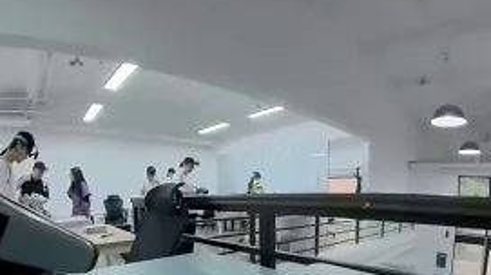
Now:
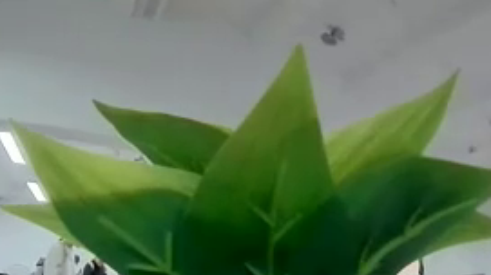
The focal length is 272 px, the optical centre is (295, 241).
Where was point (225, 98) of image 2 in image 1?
[179, 5]
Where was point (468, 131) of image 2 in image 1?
[422, 62]
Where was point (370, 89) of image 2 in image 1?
[331, 6]
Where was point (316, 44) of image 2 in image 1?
out of view
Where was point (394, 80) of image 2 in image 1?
[356, 1]
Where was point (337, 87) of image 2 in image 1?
[297, 0]
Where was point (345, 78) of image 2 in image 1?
out of view
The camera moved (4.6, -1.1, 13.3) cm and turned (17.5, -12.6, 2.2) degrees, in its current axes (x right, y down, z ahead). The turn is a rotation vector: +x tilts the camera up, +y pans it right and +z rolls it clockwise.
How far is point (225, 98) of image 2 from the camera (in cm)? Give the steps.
In image 1: (179, 5)
Lens distortion: too large to triangulate
Estimated depth ≈ 248.2 cm
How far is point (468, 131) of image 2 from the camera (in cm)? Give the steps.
In image 1: (422, 62)
Lens distortion: too large to triangulate
Estimated depth ≈ 415.2 cm
